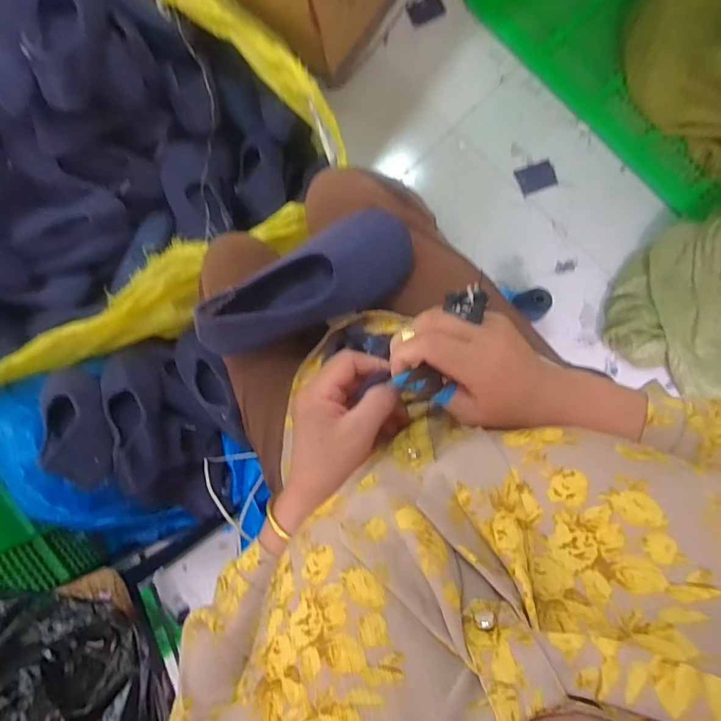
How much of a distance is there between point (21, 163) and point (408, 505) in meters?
0.936

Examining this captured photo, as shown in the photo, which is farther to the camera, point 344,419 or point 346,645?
point 344,419

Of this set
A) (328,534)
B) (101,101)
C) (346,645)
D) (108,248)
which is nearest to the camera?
(346,645)

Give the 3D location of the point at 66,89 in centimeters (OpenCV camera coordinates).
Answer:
(-44.6, -41.1, 66.9)

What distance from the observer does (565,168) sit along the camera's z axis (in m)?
0.950

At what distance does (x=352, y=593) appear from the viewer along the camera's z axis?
0.778 ft

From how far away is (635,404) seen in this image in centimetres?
32.1

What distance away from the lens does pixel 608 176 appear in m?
0.943

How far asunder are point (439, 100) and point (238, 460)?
34.70 inches

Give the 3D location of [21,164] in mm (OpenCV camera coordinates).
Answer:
(-607, -351, 789)

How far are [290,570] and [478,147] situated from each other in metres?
0.984

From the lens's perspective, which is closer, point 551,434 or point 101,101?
point 551,434

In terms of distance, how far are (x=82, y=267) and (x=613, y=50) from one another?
46.91 inches

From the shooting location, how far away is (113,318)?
28.50 inches

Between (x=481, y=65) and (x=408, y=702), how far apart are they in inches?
46.09

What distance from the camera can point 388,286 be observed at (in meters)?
0.480

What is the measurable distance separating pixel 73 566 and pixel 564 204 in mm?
1277

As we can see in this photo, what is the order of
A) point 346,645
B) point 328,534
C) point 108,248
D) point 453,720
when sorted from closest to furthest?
point 453,720
point 346,645
point 328,534
point 108,248

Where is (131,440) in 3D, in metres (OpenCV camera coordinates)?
(-0.343, 0.120, 0.661)

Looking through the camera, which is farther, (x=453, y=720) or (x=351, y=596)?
(x=351, y=596)

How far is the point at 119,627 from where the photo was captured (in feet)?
1.419

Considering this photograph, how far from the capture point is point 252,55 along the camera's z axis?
78.3cm

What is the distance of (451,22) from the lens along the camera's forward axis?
100.8 cm
